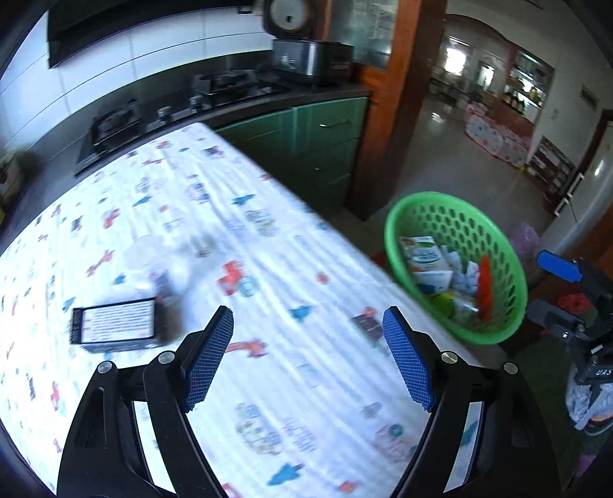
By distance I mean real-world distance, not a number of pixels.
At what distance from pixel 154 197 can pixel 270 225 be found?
19.1 cm

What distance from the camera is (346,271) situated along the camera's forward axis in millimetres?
240

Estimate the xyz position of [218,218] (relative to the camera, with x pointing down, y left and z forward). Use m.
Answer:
(-0.035, 0.110, 0.273)

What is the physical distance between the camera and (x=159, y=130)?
47.4 centimetres

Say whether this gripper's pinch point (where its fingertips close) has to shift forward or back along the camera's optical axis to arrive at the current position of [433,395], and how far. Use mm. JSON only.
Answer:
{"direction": "back", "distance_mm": 73}

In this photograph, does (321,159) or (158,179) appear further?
(321,159)

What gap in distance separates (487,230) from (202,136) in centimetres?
58.9

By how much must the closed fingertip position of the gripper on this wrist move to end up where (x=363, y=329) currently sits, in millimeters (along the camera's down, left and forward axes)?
(40, -50, 72)

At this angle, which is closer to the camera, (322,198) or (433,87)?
(322,198)

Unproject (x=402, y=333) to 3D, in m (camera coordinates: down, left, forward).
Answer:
(0.037, -0.040, 0.091)

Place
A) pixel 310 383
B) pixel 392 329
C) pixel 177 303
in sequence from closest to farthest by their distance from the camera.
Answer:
1. pixel 392 329
2. pixel 310 383
3. pixel 177 303

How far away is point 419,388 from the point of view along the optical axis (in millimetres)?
68

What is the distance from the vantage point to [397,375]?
0.17 m

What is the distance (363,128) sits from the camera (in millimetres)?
1002

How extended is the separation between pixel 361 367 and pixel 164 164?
0.43 metres

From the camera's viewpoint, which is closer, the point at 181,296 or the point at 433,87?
the point at 181,296

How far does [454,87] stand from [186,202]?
6.05 m

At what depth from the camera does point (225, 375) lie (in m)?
0.17

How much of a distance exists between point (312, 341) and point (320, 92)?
0.82 metres

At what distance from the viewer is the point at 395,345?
9.6 centimetres

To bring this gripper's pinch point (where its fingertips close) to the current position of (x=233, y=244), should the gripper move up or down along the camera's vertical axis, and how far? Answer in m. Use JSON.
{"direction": "up", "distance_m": 0.038}

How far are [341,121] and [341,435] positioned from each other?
0.98 meters

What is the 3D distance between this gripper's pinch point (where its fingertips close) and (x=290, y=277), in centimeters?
10.2

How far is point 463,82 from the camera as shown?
344.9cm

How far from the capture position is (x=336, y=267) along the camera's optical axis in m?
0.24

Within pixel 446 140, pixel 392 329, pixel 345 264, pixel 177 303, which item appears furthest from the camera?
pixel 446 140

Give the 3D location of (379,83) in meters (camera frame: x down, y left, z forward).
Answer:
(-0.704, -0.304, 0.803)
